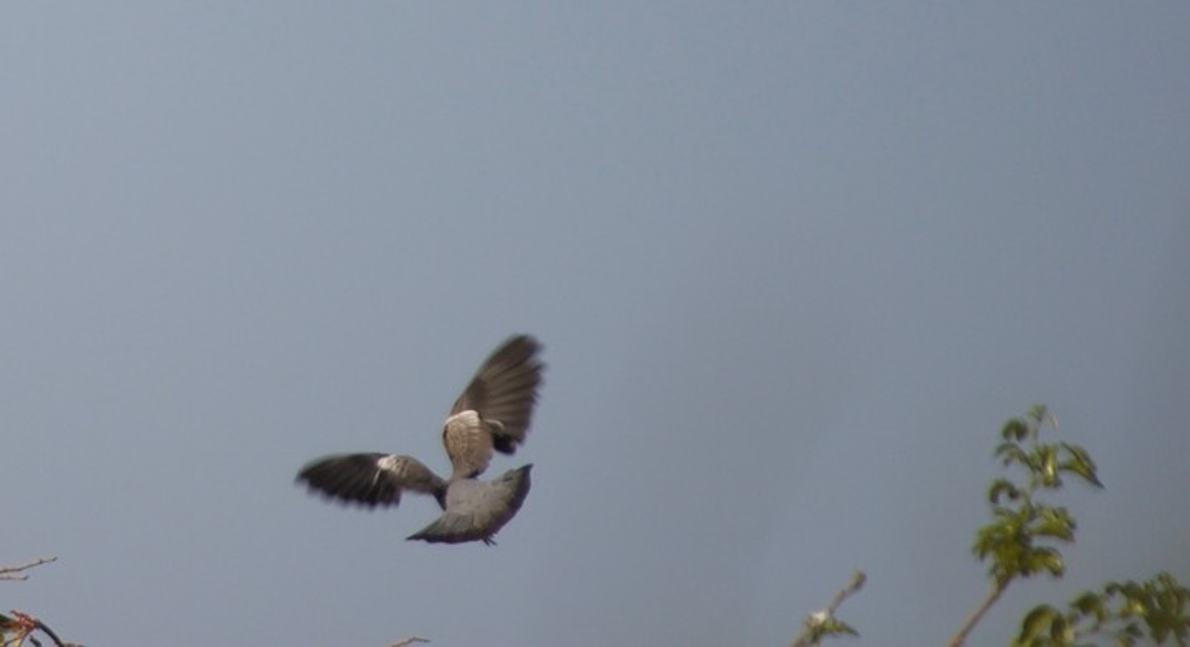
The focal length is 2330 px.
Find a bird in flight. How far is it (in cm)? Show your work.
Position in the image: (465, 450)
Opposite edges: (369, 508), (543, 368)
Size in the image = √((543 − 369)² + (508 − 368)²) = 223 px
Real size ≈ 47.0 cm
Depth = focal length × real size ÷ size in the image = 2330 × 47.0 ÷ 223 = 491.1 cm
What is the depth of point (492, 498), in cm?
465.1
